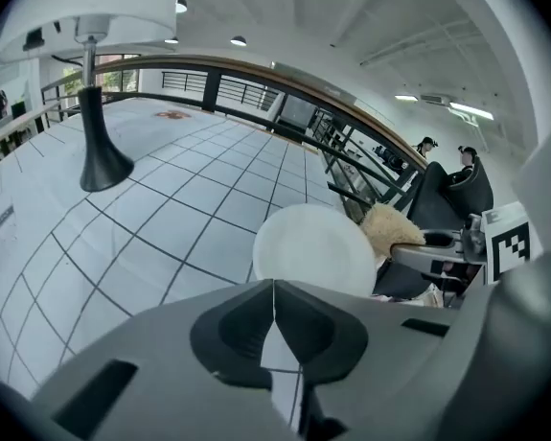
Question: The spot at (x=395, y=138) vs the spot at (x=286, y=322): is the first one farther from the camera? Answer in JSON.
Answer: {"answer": true}

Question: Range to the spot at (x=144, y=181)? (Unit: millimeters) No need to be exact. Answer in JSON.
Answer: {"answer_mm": 163}

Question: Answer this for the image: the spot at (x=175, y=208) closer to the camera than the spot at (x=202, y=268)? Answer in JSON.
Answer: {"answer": false}

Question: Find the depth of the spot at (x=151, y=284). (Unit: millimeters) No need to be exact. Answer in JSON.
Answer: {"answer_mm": 102}

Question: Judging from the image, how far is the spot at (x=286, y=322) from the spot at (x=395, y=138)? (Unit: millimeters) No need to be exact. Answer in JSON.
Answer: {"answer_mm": 855}

